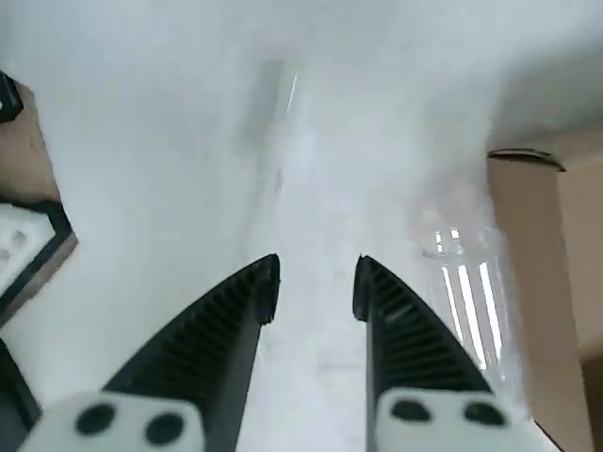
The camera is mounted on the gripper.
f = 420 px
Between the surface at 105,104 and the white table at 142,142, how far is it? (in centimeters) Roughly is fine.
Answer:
Around 2 centimeters
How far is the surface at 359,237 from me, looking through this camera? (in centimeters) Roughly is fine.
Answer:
Around 21 centimeters
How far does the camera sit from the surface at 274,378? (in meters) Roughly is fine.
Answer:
Around 0.22 meters
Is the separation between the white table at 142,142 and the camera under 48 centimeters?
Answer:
Yes
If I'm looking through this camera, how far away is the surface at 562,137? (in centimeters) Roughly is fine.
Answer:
Around 20 centimeters
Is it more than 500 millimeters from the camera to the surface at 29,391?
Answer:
No
